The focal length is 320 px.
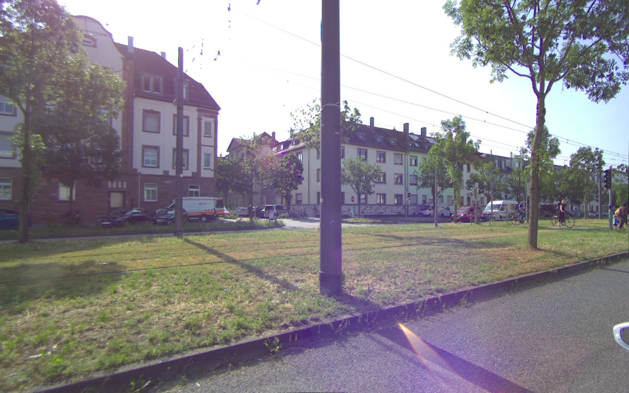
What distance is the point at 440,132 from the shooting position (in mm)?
26993

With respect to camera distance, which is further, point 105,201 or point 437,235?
point 105,201

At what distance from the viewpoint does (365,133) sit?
5157 cm

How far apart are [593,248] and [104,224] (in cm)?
2435

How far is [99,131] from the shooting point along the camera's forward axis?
73.6ft

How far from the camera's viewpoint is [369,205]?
48.3 m

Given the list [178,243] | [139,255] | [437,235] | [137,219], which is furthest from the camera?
[137,219]

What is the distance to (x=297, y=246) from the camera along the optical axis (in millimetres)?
10264

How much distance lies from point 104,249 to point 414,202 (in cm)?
4981

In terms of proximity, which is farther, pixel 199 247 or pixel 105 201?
pixel 105 201

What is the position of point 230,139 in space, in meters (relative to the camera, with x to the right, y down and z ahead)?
(-20.45, -13.57, 76.32)

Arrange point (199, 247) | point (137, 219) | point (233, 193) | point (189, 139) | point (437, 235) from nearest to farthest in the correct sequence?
point (199, 247) < point (437, 235) < point (137, 219) < point (189, 139) < point (233, 193)

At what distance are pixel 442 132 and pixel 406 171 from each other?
87.7 feet

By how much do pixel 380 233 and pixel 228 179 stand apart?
55172 millimetres

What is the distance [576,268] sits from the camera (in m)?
7.43

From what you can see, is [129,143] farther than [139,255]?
Yes

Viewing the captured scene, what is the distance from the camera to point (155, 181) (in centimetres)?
3266

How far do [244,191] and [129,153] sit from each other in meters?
35.3

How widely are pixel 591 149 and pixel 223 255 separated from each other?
49.2 metres

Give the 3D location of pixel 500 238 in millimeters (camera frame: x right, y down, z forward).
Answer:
(7050, 1465, 12390)

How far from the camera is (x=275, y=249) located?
30.9 feet

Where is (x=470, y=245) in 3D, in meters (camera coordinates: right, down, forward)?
(4.86, 1.42, 10.18)

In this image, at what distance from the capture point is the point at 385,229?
1726 cm
